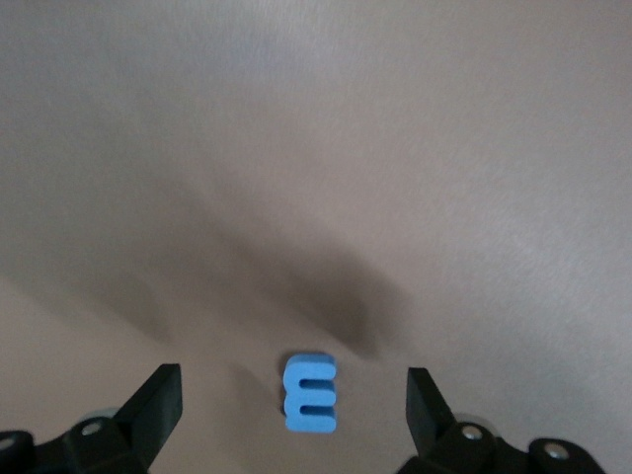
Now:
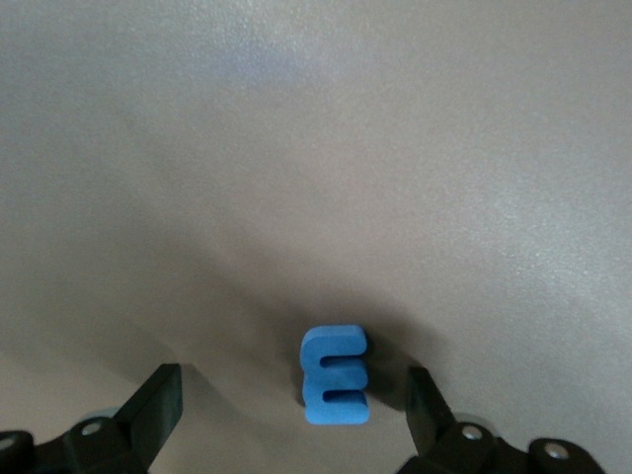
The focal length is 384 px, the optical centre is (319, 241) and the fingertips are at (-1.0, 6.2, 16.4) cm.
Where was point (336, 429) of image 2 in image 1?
[309, 435]
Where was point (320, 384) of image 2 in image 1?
[298, 400]
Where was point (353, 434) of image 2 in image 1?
[322, 440]
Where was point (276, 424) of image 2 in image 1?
[263, 428]
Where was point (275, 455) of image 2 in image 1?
[260, 452]
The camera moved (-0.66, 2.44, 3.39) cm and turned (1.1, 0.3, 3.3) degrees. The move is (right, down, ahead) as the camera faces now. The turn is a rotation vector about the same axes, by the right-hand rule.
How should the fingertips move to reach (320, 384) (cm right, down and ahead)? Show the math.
Match in image 1: (298, 400)
Lens distortion: small
Without the rotation = (298, 400) rotated by (-1.1, -0.3, -3.3) degrees = (305, 410)
Disparity in y = 410 - 384 = 26 px
Pixels from centre = 410 - 241 = 169 px
Depth = (focal length × move down - pixels from centre × move ahead) / disparity = (384 × 2.44 - 169 × 3.39) / 26 = (936.96 - 572.91) / 26 = 364.05 / 26 = 14.0 cm
Right of the camera = (x - centre x) × depth / focal length = (320 - 319) × 14.0 / 384 = 0.0 cm
Down from the camera = (y - centre y) × depth / focal length = (384 - 241) × 14.0 / 384 = 5.2 cm
From the fingertips = (right, down, depth) - fingertips = (0.0, 5.2, 14.0) - (-1.0, 6.2, 16.4) = (1.0, -1.0, -2.4) cm
Would closing now pinch that exact spot? maybe
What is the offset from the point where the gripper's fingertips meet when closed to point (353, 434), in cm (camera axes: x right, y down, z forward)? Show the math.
Match in image 1: (322, 440)
Lens distortion: small
Without the rotation = (322, 440) rotated by (-1.1, -0.3, -3.3) degrees = (332, 449)
Disparity in x = 332 - 353 = -21 px
Pixels from centre = 332 - 319 = 13 px
Depth = (focal length × move right - pixels from centre × move ahead) / disparity = (384 × (-0.66) - 13 × 3.39) / (-21) = (-253.44 - 44.07) / (-21) = -297.51 / (-21) = 14.2 cm
Right of the camera = (x - centre x) × depth / focal length = (353 - 319) × 14.2 / 384 = 1.3 cm
Down from the camera = (y - centre y) × depth / focal length = (434 - 241) × 14.2 / 384 = 7.1 cm
From the fingertips = (right, down, depth) - fingertips = (1.3, 7.1, 14.2) - (-1.0, 6.2, 16.4) = (2.3, 0.9, -2.2) cm
Would closing now pinch that exact spot? maybe
